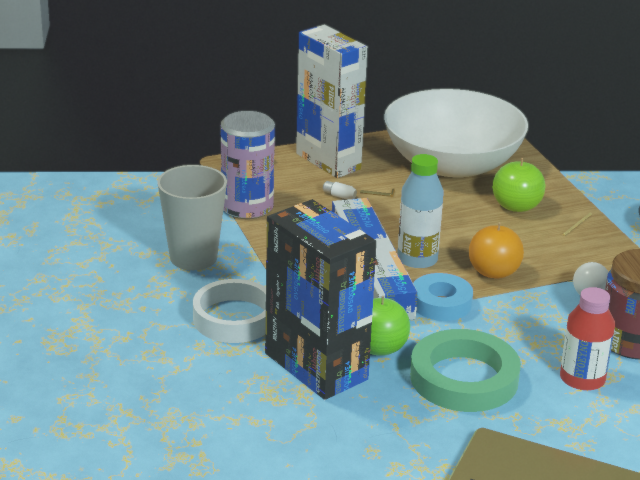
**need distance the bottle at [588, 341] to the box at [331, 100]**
1.7ft

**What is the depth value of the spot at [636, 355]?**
5.1ft

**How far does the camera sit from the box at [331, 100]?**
6.1ft

